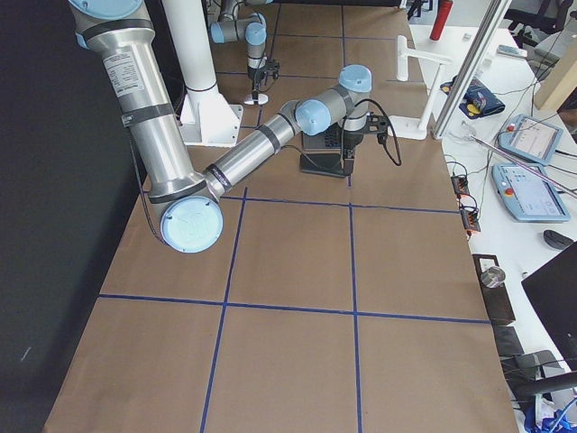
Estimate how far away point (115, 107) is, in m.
0.589
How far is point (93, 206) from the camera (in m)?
1.136
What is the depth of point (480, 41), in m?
1.089
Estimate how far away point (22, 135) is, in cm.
78.8
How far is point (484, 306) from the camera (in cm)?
102.8
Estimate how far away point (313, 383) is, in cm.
89.7
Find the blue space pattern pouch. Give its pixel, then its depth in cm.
(478, 101), 171.5 cm
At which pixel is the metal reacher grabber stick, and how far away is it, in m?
(466, 132), 1.618 m
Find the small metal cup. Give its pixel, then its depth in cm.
(493, 276), 108.2 cm
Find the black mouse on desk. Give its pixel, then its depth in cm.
(556, 240), 124.9 cm
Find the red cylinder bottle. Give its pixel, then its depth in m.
(443, 14), 2.009 m
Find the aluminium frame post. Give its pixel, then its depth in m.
(493, 14), 1.021 m
